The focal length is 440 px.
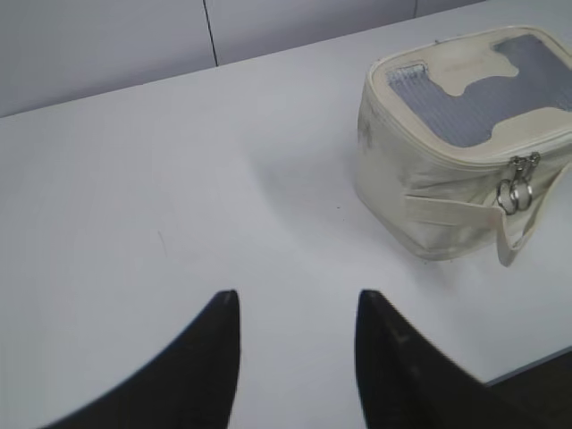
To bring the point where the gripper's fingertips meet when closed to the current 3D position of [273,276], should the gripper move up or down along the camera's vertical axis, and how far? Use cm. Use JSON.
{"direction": "down", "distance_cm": 4.0}

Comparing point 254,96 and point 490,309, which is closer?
point 490,309

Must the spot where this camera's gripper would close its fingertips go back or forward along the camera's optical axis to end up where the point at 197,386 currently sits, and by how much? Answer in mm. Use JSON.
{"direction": "back", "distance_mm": 44}

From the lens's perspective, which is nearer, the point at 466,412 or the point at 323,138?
the point at 466,412

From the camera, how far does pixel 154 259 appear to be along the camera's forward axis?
460 millimetres

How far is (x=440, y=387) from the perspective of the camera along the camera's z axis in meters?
0.074

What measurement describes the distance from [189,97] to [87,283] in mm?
320

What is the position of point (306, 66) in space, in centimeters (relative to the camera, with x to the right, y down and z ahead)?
(3.1, -20.8, 68.7)

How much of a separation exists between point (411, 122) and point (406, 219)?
9.6 centimetres

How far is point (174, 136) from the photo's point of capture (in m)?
0.598

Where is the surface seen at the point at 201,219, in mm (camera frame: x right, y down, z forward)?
(-95, 22, 491)

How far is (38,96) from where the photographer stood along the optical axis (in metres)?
0.691

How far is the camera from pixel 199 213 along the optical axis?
499 mm

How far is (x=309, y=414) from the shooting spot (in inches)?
13.59

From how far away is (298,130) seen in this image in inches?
22.95

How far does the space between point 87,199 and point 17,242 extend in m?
0.085

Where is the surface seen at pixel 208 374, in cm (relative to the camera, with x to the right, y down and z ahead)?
(-1.5, 3.3, 8.4)

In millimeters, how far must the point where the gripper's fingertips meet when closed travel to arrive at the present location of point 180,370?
47

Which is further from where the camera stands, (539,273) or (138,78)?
(138,78)

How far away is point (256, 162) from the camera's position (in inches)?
21.59

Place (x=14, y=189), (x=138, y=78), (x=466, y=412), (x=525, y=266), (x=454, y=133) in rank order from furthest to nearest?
(x=138, y=78) > (x=14, y=189) > (x=525, y=266) > (x=454, y=133) > (x=466, y=412)

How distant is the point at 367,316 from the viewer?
102 millimetres

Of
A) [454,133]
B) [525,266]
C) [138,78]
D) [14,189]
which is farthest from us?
[138,78]

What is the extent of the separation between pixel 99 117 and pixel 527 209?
22.00 inches

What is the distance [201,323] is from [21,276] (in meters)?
0.448

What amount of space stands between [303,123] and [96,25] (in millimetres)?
348

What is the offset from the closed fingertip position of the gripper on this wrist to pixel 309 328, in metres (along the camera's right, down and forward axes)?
(0.018, 0.079, 0.273)
